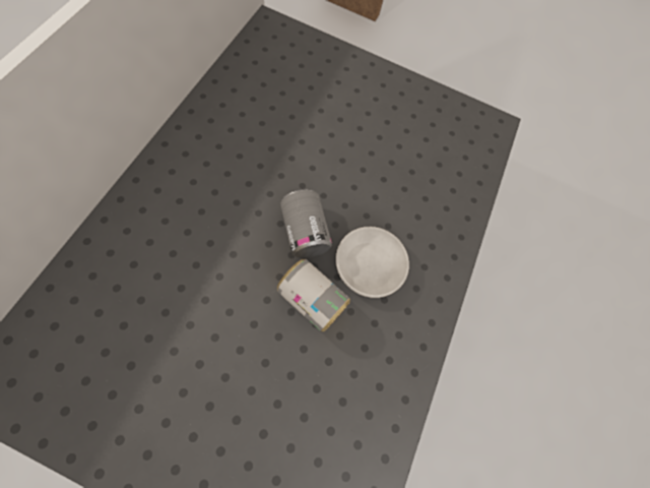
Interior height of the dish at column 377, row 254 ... 1.1 inches
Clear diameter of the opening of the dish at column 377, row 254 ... 5.1 inches
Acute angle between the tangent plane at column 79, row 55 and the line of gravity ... 0 degrees
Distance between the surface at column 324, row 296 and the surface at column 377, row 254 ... 6.6 inches
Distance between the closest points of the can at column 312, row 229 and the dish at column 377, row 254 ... 0.5 inches
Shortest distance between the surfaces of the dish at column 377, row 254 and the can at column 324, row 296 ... 0.8 inches
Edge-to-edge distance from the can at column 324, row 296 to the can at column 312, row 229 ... 0.6 inches
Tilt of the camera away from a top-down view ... 23 degrees
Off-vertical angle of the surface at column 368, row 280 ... 90 degrees
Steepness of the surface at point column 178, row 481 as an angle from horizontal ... 0 degrees
